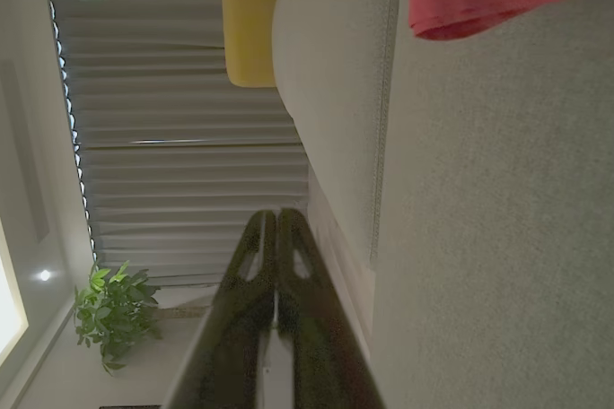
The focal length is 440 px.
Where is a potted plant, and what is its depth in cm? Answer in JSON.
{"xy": [114, 312], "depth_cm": 330.6}
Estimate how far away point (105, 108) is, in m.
3.683
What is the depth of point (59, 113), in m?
3.652
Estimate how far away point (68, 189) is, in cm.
388.4
